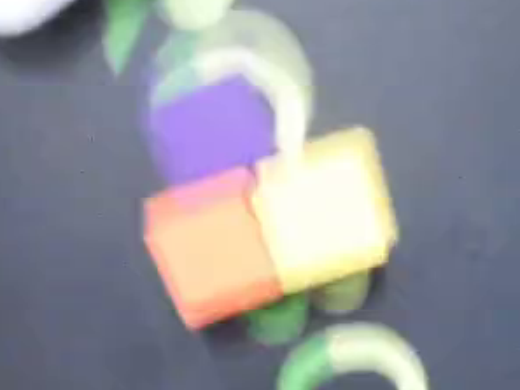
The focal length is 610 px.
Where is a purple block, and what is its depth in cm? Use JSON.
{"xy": [212, 130], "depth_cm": 14.5}
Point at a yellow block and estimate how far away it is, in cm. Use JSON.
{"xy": [323, 196], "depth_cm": 12.5}
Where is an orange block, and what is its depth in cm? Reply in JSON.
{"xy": [205, 243], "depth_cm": 12.7}
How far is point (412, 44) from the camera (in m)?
0.137
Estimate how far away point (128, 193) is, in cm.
15.1
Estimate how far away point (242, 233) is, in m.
0.126
